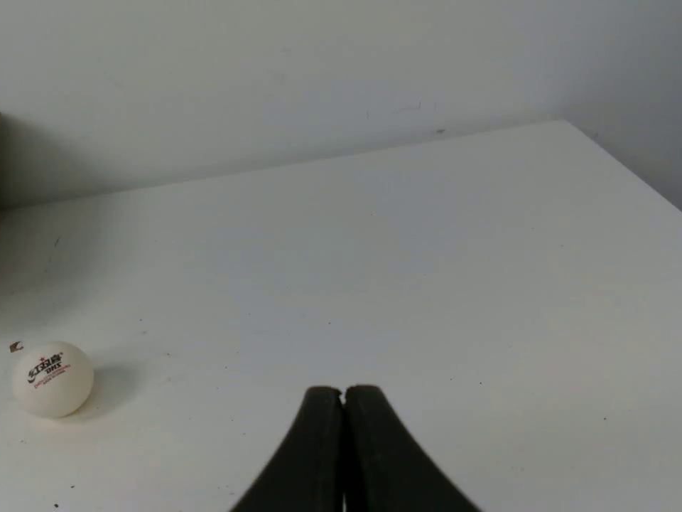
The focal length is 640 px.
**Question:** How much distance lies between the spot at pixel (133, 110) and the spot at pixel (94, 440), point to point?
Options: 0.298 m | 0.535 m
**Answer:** 0.298 m

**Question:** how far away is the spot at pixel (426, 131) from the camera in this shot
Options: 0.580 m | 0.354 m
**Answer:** 0.580 m

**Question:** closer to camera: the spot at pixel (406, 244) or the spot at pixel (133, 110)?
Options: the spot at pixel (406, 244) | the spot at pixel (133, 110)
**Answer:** the spot at pixel (406, 244)

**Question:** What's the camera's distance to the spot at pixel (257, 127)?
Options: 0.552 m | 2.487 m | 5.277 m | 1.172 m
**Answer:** 0.552 m

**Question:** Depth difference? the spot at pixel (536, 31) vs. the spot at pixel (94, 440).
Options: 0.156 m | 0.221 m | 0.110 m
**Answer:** 0.221 m

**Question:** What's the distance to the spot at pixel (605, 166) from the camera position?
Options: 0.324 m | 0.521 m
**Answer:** 0.521 m

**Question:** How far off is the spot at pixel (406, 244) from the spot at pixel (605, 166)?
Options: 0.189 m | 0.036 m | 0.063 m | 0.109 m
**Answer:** 0.189 m

